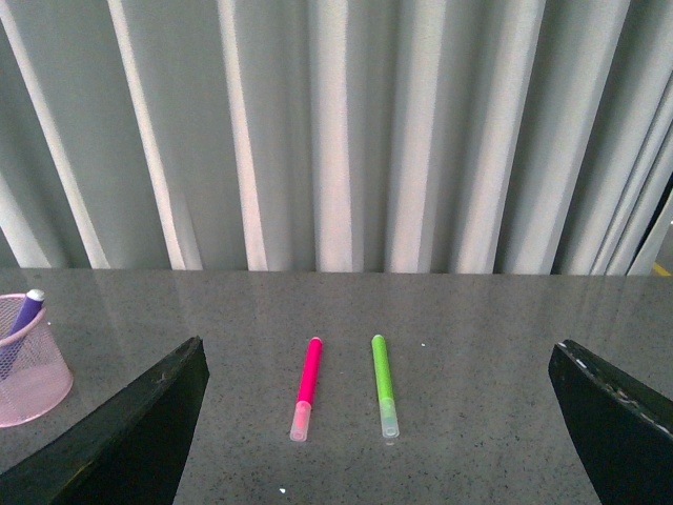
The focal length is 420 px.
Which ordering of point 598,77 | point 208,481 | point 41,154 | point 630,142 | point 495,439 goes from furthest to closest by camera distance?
1. point 41,154
2. point 630,142
3. point 598,77
4. point 495,439
5. point 208,481

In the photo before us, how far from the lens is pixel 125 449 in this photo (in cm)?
7.0

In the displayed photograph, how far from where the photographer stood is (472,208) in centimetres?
60.7

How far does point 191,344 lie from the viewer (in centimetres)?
9.6

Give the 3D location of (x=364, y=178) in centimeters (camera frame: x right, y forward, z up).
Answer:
(3.9, 60.1, 11.4)

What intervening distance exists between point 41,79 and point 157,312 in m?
0.32

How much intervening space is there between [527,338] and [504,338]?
29 mm

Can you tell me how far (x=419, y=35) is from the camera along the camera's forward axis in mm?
491

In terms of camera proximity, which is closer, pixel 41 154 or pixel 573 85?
pixel 573 85

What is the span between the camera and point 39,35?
0.49 metres

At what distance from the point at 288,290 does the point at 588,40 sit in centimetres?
49.0

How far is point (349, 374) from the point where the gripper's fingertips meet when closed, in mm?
380

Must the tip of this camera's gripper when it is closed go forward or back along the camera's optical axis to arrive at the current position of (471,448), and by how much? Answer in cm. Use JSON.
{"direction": "forward", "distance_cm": 28.0}

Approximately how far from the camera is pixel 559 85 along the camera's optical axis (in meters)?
0.52

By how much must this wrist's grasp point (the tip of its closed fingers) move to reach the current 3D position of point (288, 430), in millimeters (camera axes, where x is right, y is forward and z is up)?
(-54, 298, -143)

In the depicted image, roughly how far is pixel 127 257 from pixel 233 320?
25.7 cm

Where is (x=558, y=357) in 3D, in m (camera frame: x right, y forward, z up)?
(0.051, 0.096, -0.023)

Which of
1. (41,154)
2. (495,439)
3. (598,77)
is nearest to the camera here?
(495,439)

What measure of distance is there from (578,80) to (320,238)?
0.40 m

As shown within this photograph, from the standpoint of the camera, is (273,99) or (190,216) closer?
(273,99)

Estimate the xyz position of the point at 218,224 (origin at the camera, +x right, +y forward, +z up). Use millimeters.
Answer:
(-191, 674, 53)

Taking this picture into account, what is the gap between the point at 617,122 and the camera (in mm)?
532

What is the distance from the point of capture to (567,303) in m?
0.59

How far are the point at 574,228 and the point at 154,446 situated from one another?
0.68m

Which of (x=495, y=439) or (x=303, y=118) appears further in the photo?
(x=303, y=118)

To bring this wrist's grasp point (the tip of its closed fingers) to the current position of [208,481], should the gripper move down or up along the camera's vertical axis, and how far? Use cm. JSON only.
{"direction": "down", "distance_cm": 16.9}

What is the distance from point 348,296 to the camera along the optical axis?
608 mm
